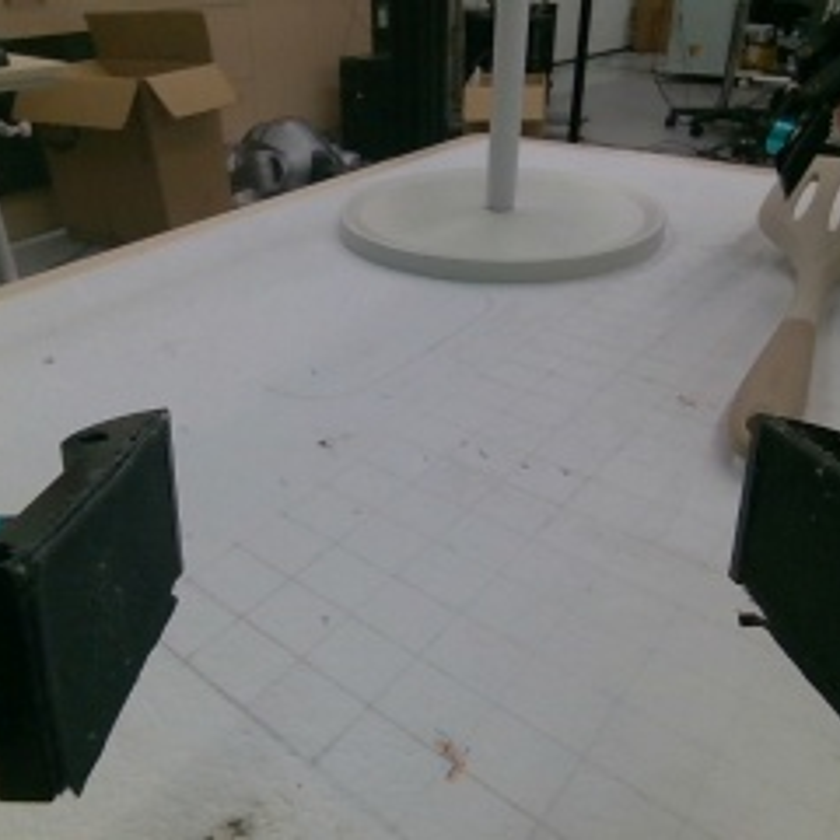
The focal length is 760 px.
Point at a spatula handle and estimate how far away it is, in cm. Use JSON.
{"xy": [775, 383], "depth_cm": 28.3}
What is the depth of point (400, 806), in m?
0.164
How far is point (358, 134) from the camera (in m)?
3.200
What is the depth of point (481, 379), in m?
0.326
